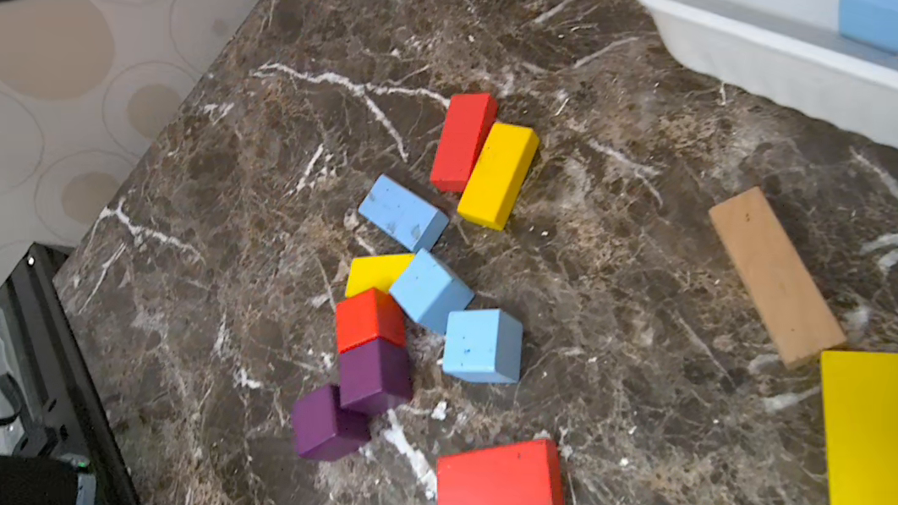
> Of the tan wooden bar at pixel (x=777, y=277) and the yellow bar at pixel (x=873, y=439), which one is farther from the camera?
the tan wooden bar
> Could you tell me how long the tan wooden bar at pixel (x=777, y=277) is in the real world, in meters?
0.074 m.
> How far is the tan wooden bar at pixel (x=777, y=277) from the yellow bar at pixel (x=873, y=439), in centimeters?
I get 6.7 cm.
